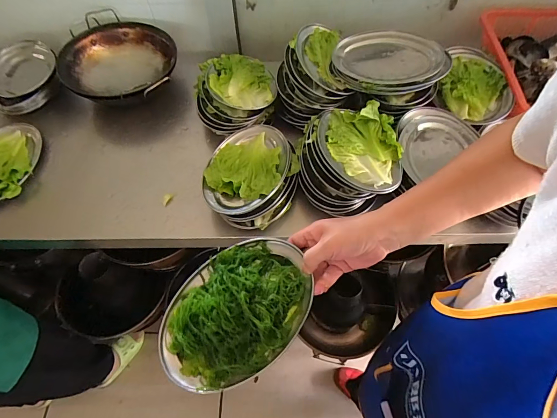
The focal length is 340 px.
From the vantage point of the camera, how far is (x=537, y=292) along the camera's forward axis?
8.71 inches

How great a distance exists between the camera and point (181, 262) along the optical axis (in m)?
1.02

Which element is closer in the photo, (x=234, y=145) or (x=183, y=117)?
(x=234, y=145)

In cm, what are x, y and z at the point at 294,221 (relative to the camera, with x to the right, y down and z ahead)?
(3.1, 2.3, 64.0)

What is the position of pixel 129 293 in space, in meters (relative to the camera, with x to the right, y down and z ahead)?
(-0.472, 0.269, 1.070)

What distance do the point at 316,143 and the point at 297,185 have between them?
8.3 cm

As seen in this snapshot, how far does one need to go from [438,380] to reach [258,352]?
0.646 feet

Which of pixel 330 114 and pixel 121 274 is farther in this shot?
pixel 121 274

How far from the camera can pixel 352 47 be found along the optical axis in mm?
714

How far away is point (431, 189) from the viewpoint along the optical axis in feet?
1.30

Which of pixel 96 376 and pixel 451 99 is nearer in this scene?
pixel 451 99

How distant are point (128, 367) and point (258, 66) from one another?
111.8 cm

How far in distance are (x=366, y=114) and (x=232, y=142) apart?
266 millimetres

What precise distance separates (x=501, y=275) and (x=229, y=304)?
0.28 m

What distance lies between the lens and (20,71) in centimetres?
75.7

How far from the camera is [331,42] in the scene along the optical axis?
777 mm

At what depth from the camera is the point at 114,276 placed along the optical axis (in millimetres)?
1031

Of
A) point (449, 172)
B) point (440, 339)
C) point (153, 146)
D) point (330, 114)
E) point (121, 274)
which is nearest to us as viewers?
point (440, 339)

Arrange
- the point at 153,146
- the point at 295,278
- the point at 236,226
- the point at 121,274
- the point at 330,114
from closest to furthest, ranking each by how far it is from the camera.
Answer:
the point at 295,278
the point at 236,226
the point at 330,114
the point at 153,146
the point at 121,274

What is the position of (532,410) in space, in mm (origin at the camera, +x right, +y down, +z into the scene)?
(158, 125, 209)

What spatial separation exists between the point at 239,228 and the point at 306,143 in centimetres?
19.7

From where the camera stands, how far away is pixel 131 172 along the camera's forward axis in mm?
712

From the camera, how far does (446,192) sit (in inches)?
15.37
